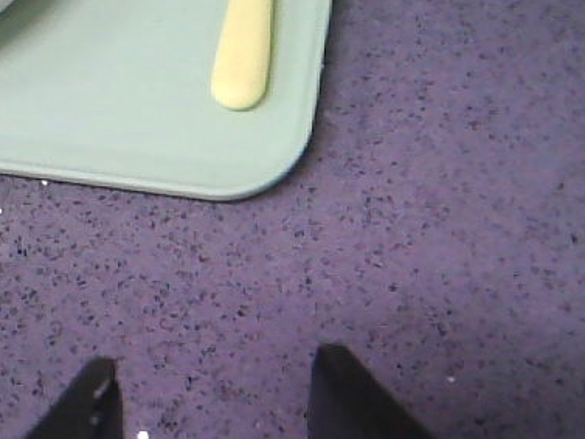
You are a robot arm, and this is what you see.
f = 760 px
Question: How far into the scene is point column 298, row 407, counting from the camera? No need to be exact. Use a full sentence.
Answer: Relative to the camera, point column 298, row 407 sits at a depth of 265 mm.

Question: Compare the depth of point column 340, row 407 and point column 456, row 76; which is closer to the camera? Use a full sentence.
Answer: Measured from the camera, the closer of point column 340, row 407 and point column 456, row 76 is point column 340, row 407.

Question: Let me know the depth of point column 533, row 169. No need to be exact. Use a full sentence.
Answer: Relative to the camera, point column 533, row 169 sits at a depth of 298 mm.

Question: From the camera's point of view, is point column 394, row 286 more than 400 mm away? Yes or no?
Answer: No.

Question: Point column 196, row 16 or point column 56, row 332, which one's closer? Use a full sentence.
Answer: Between point column 56, row 332 and point column 196, row 16, the one more in the foreground is point column 56, row 332.

